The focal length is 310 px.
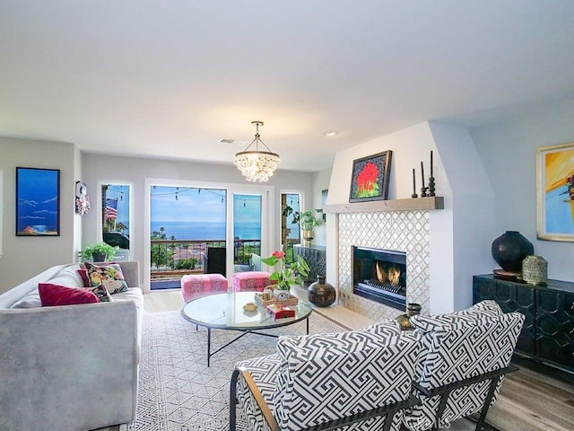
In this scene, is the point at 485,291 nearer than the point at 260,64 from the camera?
No

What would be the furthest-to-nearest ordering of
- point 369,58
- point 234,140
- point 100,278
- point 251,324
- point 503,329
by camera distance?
point 234,140 → point 100,278 → point 251,324 → point 369,58 → point 503,329

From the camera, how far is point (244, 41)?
1.99 meters

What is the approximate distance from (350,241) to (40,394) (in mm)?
3897

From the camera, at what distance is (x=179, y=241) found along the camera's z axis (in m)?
7.12

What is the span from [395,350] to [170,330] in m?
3.15

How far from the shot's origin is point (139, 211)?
5.74 metres

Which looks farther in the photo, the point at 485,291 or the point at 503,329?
the point at 485,291

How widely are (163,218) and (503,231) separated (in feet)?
20.0

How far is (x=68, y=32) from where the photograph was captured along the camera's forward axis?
1.90 meters

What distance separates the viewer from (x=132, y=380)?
2.06 m

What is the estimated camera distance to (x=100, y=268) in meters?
3.84

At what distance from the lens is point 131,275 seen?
4242 mm

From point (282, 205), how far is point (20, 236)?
4628 millimetres

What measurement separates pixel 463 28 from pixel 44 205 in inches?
211

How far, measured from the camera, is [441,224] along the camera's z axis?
3461 millimetres

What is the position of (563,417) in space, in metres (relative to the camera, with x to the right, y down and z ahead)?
(1.93, 1.41, 2.20)

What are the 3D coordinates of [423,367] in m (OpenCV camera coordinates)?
(0.71, 0.79, 1.63)

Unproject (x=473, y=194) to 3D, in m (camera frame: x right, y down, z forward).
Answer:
(2.09, -0.24, 3.52)

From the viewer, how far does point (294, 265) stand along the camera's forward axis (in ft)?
12.1

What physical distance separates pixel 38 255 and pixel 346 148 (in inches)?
190

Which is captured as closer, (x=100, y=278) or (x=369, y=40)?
(x=369, y=40)

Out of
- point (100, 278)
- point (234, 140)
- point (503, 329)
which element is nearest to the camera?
point (503, 329)
